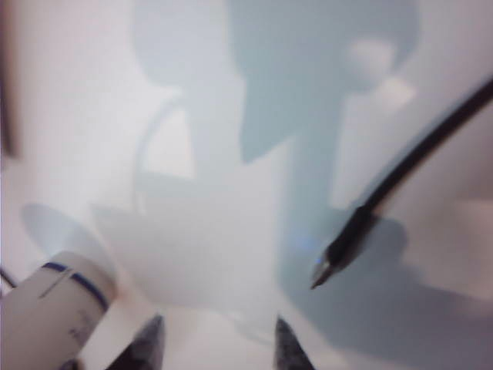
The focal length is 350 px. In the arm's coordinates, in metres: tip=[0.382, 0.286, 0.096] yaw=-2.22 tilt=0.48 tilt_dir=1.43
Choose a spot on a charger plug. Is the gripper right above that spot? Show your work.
Charger plug: at (339, 258)
Where the gripper would land: (292, 186)
Offset right in the image: about 0.024 m
Offset up in the image: about -0.018 m
Image right, in the arm's axes = (cos(yaw), sin(yaw)) = (cos(-2.22), sin(-2.22)) = (-0.605, -0.797)
Image up, in the arm's axes = (-sin(yaw), cos(yaw)) = (0.797, -0.605)
Move = offset right * image right + offset up * image up = 0.024 * (-0.605, -0.797) + (-0.018) * (0.797, -0.605) = (-0.029, -0.008) m
Target = tip + move = (0.382, 0.286) + (-0.029, -0.008) = (0.353, 0.278) m
Distance to move = sqrt((-0.029)^2 + (-0.008)^2) = 0.030 m
Lined up (within 0.02 m)? 0.030 >= 0.02, so no
